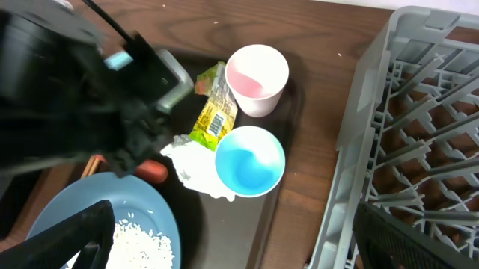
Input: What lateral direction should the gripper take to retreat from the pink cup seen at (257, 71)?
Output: left
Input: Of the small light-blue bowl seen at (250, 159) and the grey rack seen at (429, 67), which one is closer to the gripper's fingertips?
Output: the small light-blue bowl
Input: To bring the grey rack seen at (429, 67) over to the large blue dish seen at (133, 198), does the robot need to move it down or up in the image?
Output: down
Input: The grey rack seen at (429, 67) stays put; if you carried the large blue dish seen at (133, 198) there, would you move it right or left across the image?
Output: right
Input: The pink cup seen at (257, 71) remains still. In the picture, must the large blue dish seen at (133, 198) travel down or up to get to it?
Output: up
